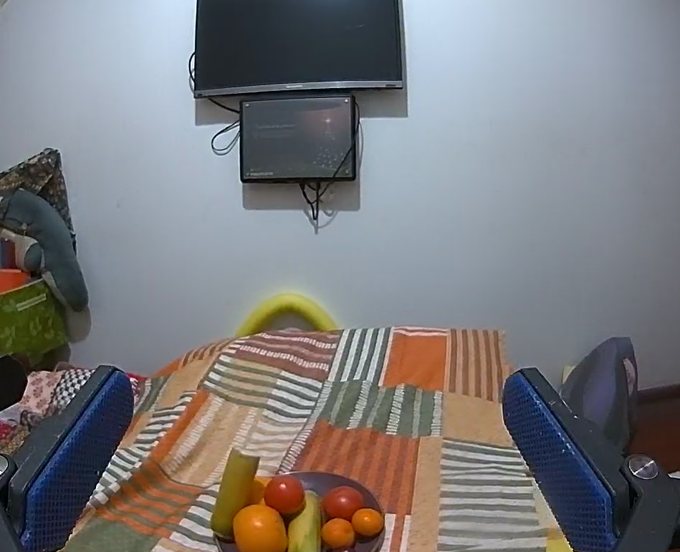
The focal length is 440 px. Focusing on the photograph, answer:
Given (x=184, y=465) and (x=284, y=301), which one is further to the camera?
(x=284, y=301)

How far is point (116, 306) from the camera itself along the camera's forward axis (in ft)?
5.477

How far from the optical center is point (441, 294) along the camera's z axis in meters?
1.585

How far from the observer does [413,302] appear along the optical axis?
159.7cm

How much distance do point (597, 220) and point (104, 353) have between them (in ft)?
6.911

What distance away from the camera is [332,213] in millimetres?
1545

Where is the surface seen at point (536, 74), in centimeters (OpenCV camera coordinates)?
(73.4, -72.5, 139.4)

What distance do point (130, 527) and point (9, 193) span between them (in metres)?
1.579

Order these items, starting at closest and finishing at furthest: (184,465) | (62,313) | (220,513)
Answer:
(220,513)
(184,465)
(62,313)

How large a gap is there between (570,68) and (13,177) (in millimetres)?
2242

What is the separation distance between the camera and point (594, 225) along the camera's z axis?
4.912 ft

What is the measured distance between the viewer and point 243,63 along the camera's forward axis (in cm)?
137.4

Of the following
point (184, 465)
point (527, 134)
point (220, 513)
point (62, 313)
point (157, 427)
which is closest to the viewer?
point (220, 513)

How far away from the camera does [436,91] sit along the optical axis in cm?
143.3

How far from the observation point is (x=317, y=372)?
0.798 m

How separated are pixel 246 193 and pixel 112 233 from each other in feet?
1.936

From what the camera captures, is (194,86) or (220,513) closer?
(220,513)

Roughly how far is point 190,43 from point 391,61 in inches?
29.90

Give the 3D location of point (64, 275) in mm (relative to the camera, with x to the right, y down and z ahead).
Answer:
(-1093, 10, 1519)

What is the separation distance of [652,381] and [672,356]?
0.150 m

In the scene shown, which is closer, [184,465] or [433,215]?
[184,465]

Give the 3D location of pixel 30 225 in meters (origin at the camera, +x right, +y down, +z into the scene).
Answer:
(-1.212, -0.185, 1.425)

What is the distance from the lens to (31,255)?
141.8 centimetres
